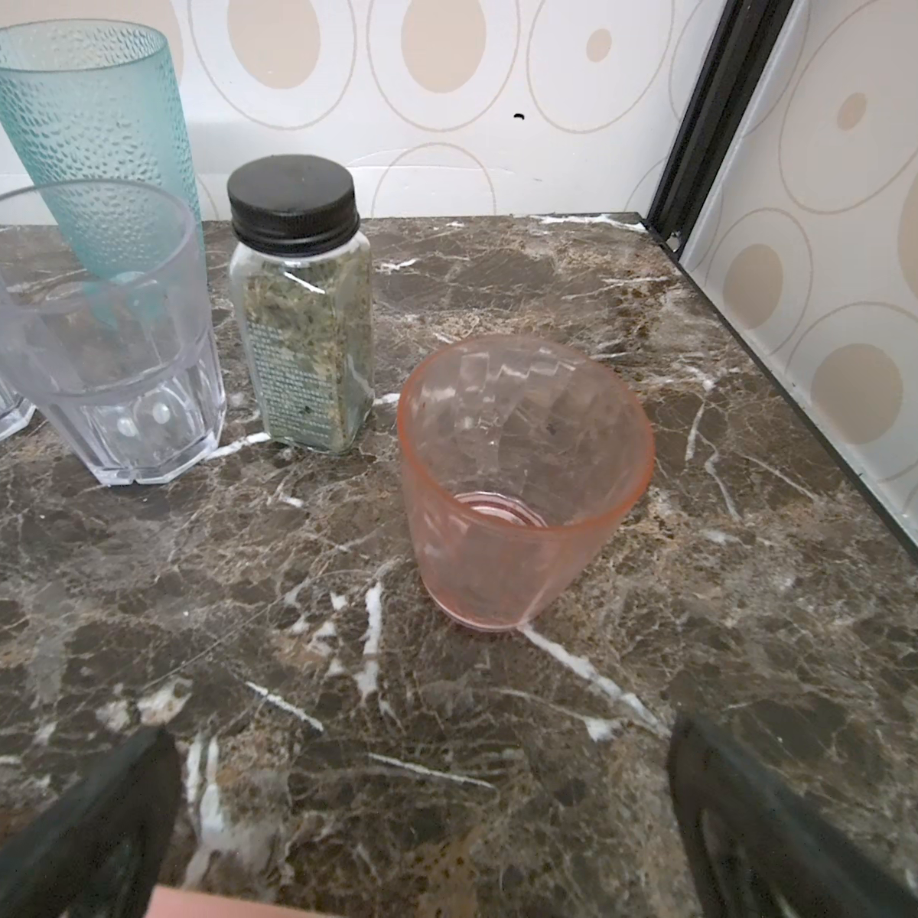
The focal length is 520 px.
Question: Would shoving the black lid rightward bring it closer to the middle of the picture?
Answer: yes

Question: Suppose the lens faces north horizontally: is the black-lidded jar more to the east or west of the image centre?
Answer: west

